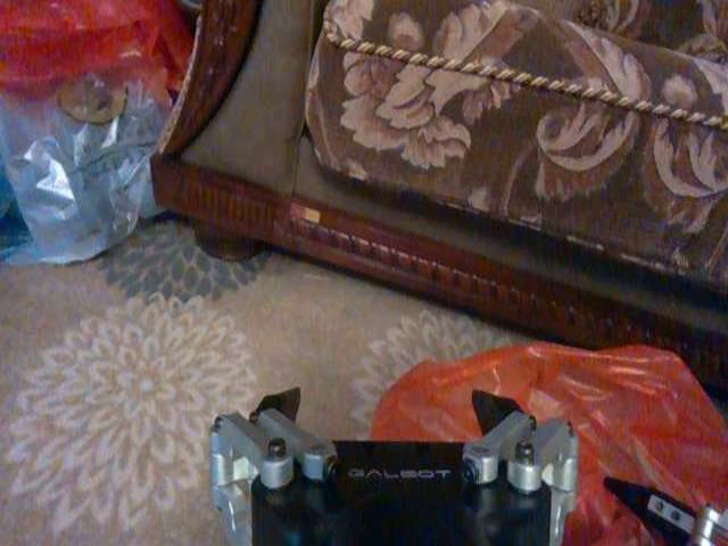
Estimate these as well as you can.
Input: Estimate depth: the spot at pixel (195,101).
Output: 62.5 cm
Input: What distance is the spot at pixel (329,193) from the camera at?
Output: 69.2 cm
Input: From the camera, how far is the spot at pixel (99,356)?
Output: 59.4 cm
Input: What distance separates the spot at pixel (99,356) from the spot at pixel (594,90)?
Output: 81.2 cm
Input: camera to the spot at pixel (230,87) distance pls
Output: 61.5 cm
